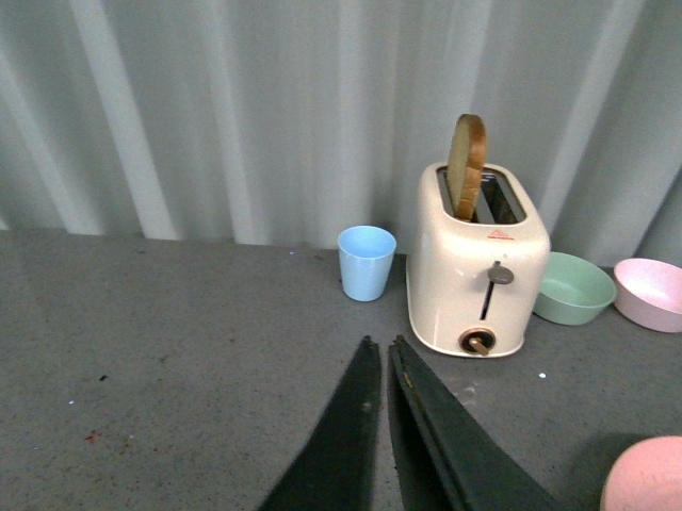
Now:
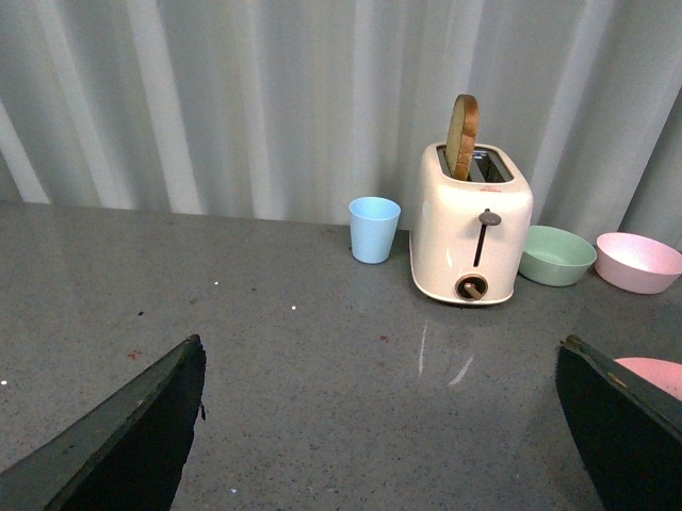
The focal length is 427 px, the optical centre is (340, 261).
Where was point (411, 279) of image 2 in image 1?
[409, 324]
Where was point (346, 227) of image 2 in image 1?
[337, 253]
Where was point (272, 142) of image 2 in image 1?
[249, 163]
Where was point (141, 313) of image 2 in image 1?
[103, 378]
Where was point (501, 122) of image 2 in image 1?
[508, 137]
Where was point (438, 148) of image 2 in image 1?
[438, 171]
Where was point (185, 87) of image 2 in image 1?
[148, 104]
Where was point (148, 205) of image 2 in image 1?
[118, 229]
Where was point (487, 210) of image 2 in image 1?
[497, 263]
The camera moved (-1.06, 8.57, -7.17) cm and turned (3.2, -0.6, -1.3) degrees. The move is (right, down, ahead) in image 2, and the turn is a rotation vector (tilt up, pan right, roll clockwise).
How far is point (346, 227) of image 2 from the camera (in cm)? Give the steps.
Match in image 1: (337, 253)
Lens distortion: small
Corrected for the turn = (337, 253) rotated by (-3.2, 0.6, 1.3) degrees = (341, 277)
Shift in y = 277 − 227 = 50 px
Pixels from centre = 277 − 261 = 16 px
Depth = (focal length × move down − pixels from centre × move ahead) / shift = (427 × 8.57 − 16 × (-7.17)) / 50 = (3659.39 − (-114.72)) / 50 = 3774.11 / 50 = 75.5 cm
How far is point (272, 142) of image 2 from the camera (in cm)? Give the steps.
Match in image 1: (249, 163)
Lens distortion: small
Corrected for the turn = (249, 163) rotated by (-3.2, 0.6, 1.3) degrees = (257, 186)
Shift in y = 186 − 142 = 44 px
Pixels from centre = 186 − 261 = -75 px
Depth = (focal length × move down − pixels from centre × move ahead) / shift = (427 × 8.57 − (-75) × (-7.17)) / 44 = (3659.39 − 537.75) / 44 = 3121.64 / 44 = 70.9 cm
